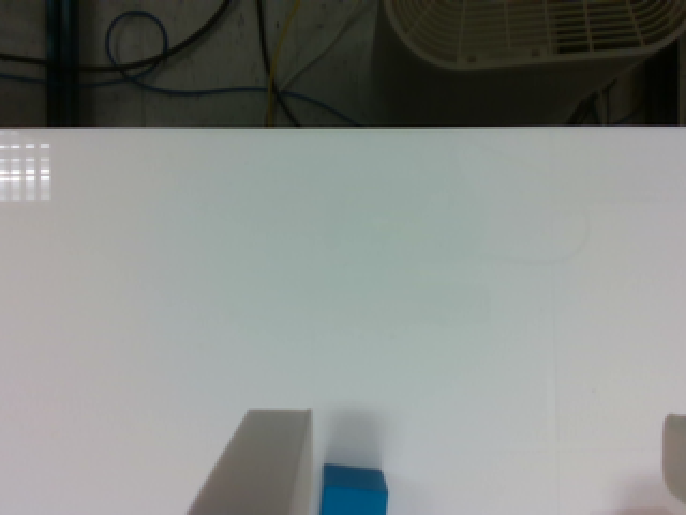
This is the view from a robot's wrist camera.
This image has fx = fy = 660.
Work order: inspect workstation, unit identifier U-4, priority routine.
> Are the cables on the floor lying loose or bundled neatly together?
The cables are lying loose on the floor.
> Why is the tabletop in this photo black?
It is white, not black.
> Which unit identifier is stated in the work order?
U-4
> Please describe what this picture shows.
A smooth white surface is seen from above, with a small blue object and pale gripper parts near the lower edge and several cables on the floor beyond.
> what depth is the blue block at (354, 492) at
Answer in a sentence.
From the viewpoint of this photo, the blue block at (354, 492) is 29.2 cm away.
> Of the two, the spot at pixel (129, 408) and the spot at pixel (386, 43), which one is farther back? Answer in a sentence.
Of the spot at pixel (129, 408) and the spot at pixel (386, 43), the camera is farther from the spot at pixel (386, 43).
